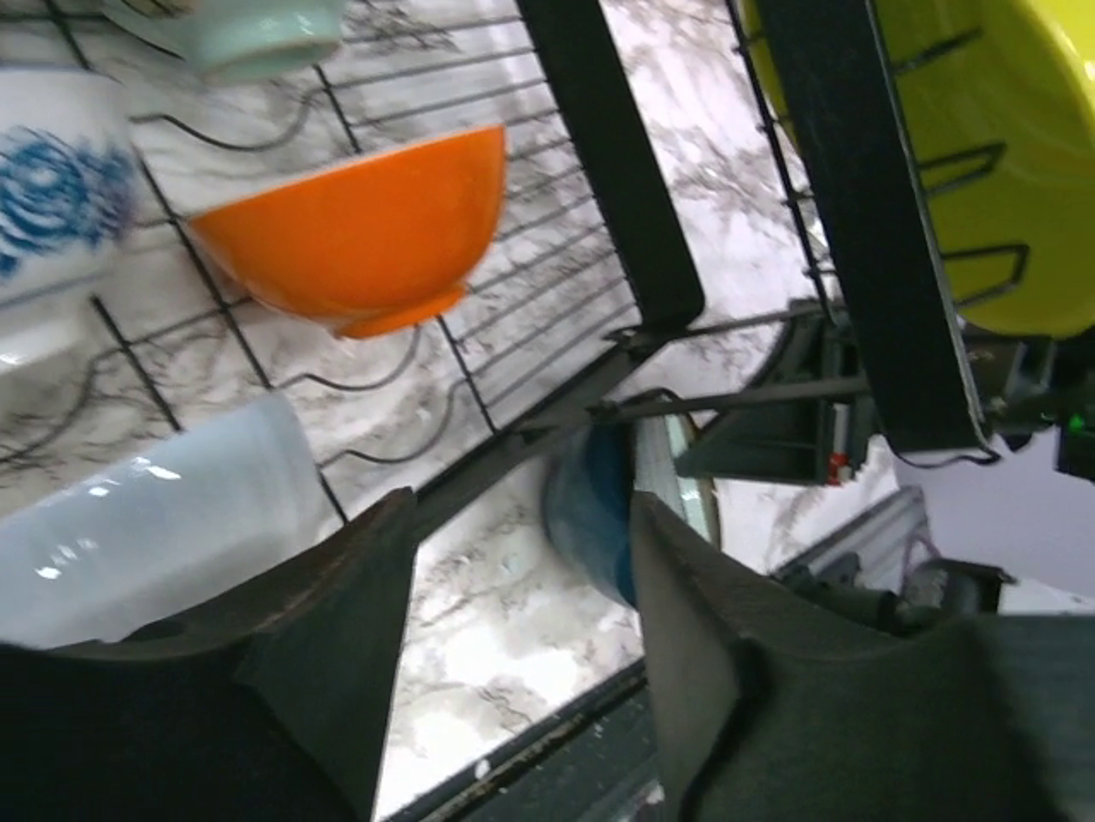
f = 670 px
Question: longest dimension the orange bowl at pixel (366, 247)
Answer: ~9.3 cm

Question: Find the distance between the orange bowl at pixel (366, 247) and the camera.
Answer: ~20.9 cm

